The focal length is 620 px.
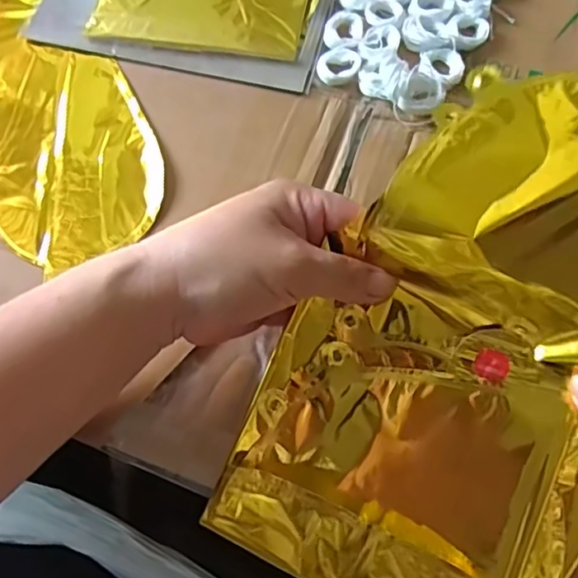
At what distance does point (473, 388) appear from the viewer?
29.5cm

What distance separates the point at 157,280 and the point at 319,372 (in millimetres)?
92

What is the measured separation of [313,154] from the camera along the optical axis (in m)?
0.383

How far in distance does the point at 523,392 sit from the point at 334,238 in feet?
0.374

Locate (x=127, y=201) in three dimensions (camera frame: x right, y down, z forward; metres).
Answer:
(-0.096, -0.052, 0.369)

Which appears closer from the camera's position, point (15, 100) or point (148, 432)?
point (148, 432)

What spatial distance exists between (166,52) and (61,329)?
23.2 cm

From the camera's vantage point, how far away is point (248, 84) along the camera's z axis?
0.402 m

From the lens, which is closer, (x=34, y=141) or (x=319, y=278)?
(x=319, y=278)

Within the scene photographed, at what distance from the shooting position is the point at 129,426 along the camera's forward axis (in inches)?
12.81

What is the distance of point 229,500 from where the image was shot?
0.302 m

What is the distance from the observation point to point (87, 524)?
491mm

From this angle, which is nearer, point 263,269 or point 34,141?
point 263,269

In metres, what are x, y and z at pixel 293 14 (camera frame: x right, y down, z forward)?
(0.003, -0.188, 0.417)

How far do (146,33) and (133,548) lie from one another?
0.383 m

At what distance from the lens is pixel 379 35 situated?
41.1cm

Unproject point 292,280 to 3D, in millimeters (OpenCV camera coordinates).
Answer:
(1, -4, 273)

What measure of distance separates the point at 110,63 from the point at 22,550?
0.351m

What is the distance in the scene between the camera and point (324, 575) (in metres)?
0.297

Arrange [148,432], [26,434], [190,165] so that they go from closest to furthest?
[26,434]
[148,432]
[190,165]

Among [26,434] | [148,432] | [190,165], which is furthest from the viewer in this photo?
[190,165]

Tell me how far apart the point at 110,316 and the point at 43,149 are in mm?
180

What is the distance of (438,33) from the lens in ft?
1.327
